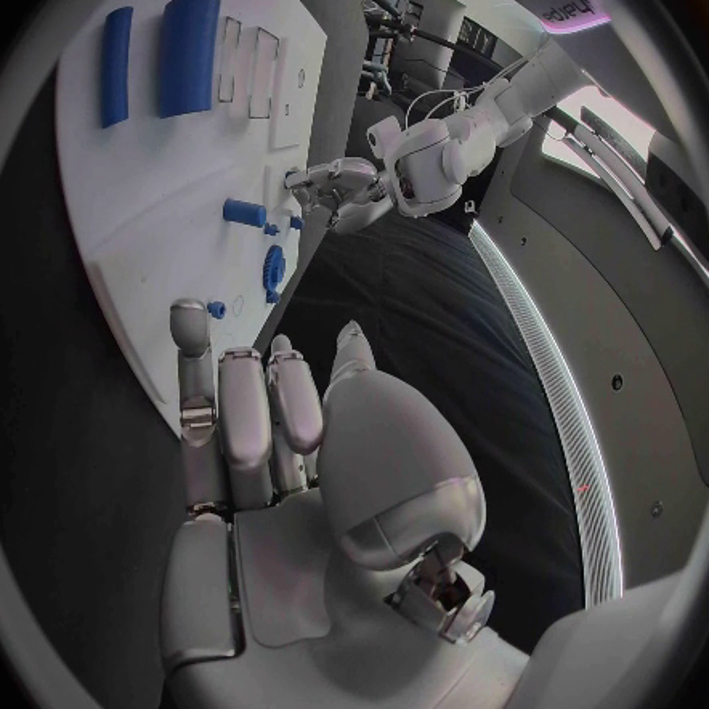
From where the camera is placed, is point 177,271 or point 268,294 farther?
point 268,294

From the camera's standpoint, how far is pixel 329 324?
0.987 m

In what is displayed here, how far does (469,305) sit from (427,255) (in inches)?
20.58

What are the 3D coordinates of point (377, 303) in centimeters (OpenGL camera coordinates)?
(12.7, 22.1, -116.8)

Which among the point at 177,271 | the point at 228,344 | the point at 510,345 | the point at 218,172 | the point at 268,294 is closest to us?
the point at 177,271

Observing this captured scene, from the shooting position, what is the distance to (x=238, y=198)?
164mm

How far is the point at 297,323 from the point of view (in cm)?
93.7

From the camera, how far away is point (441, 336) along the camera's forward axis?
1198 millimetres

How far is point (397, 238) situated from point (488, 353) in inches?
42.67

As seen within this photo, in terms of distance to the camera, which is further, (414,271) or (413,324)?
(414,271)

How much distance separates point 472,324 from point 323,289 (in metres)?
1.030

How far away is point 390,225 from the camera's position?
1920mm

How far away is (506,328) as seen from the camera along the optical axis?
155.7 centimetres

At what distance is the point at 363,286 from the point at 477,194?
2728mm

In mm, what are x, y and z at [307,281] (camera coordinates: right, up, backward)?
(-248, 309, -1099)

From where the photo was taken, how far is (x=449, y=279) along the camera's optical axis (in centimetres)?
165.4

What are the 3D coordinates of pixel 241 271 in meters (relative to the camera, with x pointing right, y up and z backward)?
(-0.131, 0.078, -0.224)

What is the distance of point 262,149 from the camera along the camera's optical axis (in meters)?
0.187

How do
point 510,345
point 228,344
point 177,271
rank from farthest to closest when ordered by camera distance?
point 510,345, point 228,344, point 177,271

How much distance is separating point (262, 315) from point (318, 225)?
0.363 metres

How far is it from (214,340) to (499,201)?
3.237 metres

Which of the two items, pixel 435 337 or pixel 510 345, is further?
pixel 510 345

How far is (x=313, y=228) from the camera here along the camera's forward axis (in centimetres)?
54.3
